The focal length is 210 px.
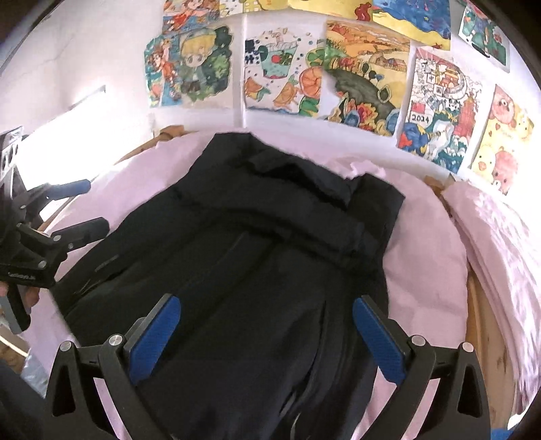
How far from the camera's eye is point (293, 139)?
24.88 inches

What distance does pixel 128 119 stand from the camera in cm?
85.7

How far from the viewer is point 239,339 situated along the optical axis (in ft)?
0.63

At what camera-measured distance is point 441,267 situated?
288mm

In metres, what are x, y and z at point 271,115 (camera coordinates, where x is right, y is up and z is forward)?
(0.018, 0.414, 0.642)

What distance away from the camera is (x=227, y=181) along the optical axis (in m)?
0.45

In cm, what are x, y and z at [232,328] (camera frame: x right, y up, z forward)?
(-3.6, -9.9, 20.6)

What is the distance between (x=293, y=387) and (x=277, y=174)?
382mm

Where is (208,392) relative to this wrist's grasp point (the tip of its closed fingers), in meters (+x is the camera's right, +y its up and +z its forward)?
(-0.051, -0.098, 0.007)

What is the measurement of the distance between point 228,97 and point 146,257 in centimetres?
64.8

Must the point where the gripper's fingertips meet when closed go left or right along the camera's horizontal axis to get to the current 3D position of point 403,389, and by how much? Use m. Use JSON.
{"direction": "right", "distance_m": 0.041}

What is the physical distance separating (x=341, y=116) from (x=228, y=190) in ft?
1.46

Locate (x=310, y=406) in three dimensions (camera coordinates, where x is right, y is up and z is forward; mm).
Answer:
(45, -172, 155)

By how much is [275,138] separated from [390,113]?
38.4 cm

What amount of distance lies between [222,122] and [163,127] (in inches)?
13.65

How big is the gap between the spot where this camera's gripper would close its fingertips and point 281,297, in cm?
13.6

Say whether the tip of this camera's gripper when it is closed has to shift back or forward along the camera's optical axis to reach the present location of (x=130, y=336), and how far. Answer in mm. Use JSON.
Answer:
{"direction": "back", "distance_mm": 65}

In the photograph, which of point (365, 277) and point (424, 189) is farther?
point (424, 189)

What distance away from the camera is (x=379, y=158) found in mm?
599

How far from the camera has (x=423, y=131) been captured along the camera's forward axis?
460 mm

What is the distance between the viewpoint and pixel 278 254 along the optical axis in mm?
331

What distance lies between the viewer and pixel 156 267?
26.6 cm

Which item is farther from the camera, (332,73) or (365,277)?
(332,73)

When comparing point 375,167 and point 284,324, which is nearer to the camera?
point 284,324

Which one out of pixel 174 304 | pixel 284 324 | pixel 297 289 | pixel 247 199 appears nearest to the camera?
pixel 174 304

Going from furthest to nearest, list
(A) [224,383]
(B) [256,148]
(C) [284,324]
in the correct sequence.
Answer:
1. (B) [256,148]
2. (C) [284,324]
3. (A) [224,383]

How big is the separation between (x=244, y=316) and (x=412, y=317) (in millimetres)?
263
